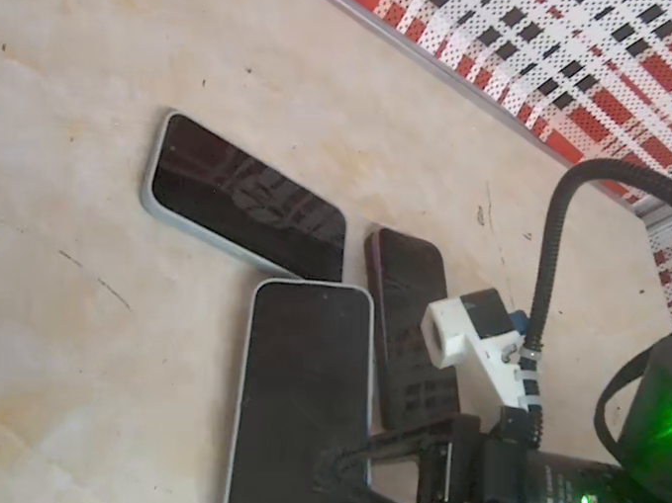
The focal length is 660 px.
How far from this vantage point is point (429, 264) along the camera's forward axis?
52.8 centimetres

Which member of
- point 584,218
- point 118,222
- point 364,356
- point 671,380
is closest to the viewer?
point 671,380

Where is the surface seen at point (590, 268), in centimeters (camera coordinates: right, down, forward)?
(29.1, 1.9, 74.7)

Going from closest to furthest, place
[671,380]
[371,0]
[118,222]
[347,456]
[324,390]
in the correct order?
[671,380] → [347,456] → [118,222] → [324,390] → [371,0]

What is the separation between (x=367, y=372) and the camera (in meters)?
0.446

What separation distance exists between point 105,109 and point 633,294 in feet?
2.099

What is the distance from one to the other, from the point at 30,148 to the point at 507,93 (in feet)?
1.941

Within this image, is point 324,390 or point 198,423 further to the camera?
point 324,390

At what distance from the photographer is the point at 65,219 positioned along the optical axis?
14.45 inches

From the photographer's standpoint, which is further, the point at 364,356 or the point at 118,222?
the point at 364,356

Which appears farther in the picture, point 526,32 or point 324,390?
point 526,32

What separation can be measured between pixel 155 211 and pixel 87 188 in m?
0.039

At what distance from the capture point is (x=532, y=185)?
29.08 inches

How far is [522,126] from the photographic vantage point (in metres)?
0.827

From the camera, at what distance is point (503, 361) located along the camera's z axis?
362 millimetres

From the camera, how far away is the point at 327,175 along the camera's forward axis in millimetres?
521

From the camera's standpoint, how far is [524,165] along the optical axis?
0.746m

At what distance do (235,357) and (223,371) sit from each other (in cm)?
1.2

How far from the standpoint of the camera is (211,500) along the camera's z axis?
1.163 ft

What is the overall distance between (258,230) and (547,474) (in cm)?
22.4

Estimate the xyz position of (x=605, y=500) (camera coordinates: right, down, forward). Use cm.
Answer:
(13.3, 11.5, 32.2)

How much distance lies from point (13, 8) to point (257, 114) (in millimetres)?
167

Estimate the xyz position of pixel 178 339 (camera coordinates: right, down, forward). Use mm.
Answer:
(-87, 47, 382)
